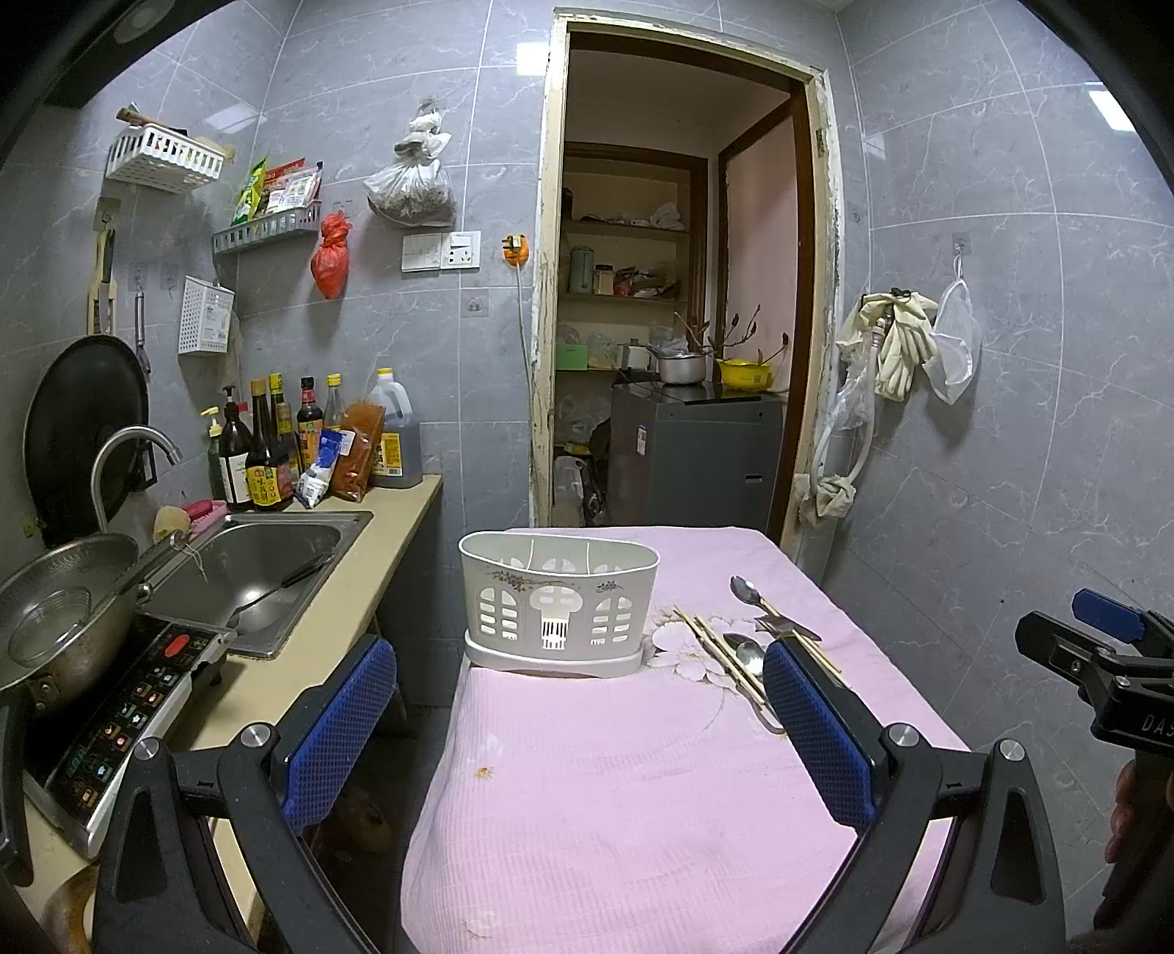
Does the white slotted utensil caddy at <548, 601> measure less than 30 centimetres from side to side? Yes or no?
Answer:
yes
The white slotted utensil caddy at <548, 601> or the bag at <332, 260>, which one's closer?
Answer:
the white slotted utensil caddy
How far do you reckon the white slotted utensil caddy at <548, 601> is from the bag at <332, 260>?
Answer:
around 83.5 centimetres
